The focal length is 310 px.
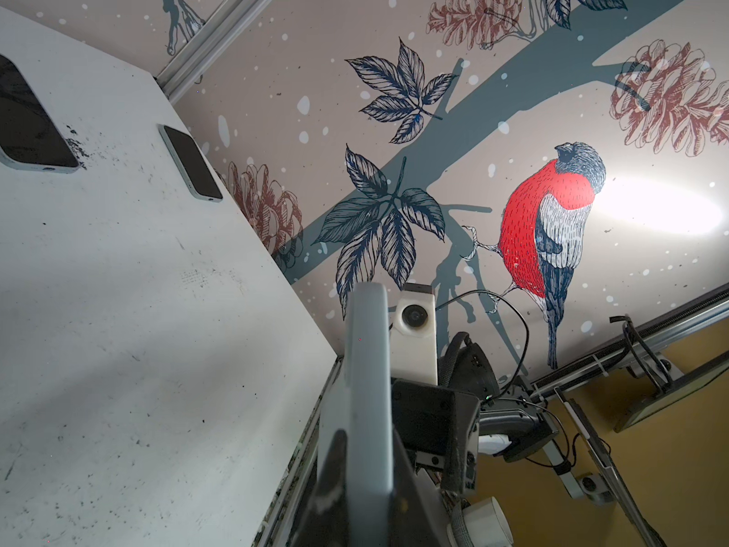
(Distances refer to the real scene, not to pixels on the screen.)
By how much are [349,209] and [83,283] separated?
0.478m

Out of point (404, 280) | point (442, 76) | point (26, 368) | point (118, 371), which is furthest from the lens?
point (404, 280)

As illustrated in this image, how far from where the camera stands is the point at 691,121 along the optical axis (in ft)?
1.793

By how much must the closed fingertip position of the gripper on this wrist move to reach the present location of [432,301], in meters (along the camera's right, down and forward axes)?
(0.058, -0.027, 0.165)

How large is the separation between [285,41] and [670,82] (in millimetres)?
727

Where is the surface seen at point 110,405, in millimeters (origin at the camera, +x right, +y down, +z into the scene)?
(-240, 116, 291)

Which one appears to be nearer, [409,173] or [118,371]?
[118,371]

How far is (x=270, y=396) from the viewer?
47.7 centimetres

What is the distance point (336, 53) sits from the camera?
62.6 cm

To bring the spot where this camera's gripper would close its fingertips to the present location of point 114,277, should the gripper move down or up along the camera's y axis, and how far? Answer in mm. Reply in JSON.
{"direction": "up", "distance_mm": 44}

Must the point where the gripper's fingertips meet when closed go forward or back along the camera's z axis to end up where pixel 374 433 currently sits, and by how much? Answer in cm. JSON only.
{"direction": "back", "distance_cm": 2.4}

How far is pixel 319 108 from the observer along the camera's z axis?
0.656m

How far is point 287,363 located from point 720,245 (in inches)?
33.77

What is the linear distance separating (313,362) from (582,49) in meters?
0.740

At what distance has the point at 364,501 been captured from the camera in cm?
6.5

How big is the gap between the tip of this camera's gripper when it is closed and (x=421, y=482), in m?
0.784

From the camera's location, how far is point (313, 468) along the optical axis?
46.9 cm

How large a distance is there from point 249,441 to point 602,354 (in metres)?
0.721

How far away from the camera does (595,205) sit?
607mm

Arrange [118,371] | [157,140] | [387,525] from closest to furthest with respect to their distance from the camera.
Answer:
[387,525]
[118,371]
[157,140]

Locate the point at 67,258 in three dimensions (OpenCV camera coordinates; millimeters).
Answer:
(-313, -15, 322)

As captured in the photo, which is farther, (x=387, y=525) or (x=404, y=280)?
(x=404, y=280)

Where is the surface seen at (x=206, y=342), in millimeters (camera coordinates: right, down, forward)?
(-218, 88, 424)

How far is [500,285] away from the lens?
0.678 m

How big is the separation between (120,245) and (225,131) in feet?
1.401

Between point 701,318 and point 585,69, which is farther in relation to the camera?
point 701,318

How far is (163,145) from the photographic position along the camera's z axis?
0.557 m
